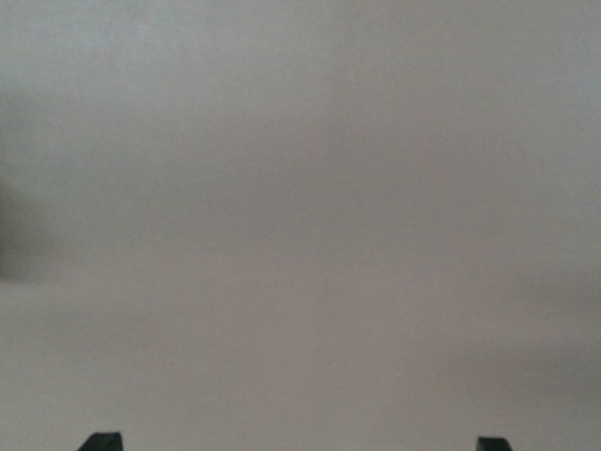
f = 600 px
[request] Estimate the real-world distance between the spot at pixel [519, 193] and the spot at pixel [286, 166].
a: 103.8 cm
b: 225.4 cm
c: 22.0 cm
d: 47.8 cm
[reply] c
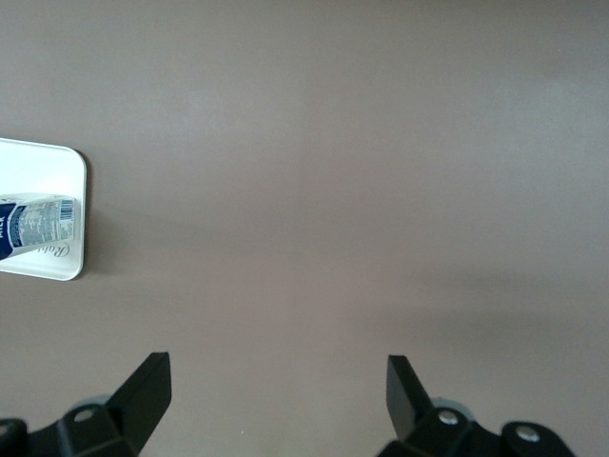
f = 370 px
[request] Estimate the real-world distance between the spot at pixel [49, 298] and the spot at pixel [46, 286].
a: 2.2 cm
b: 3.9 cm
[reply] a
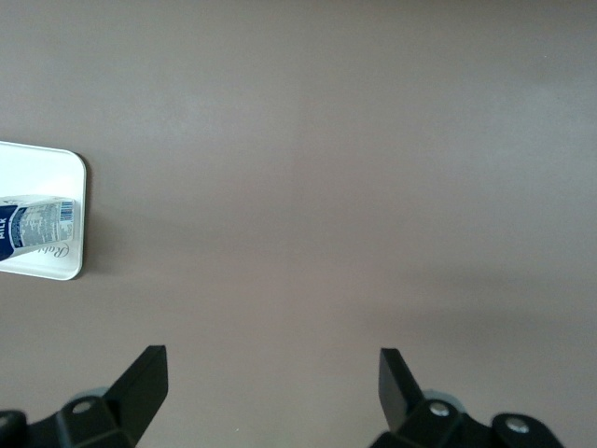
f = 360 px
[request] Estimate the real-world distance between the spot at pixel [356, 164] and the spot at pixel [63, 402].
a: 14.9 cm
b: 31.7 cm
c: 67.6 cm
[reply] c
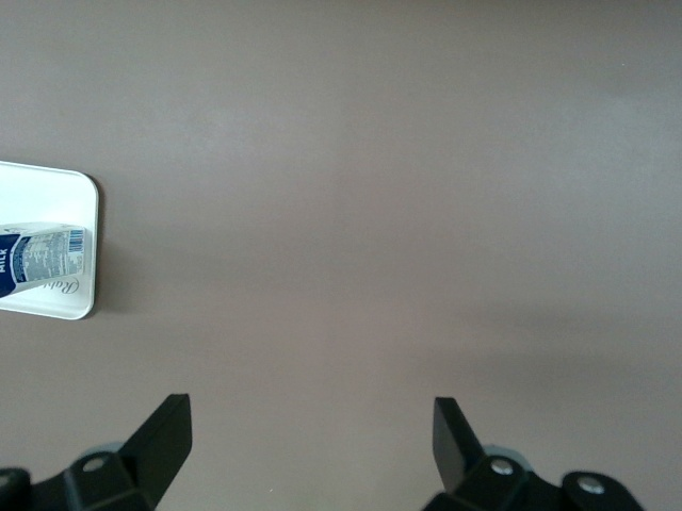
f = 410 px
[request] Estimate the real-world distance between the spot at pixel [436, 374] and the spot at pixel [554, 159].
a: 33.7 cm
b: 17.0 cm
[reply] a
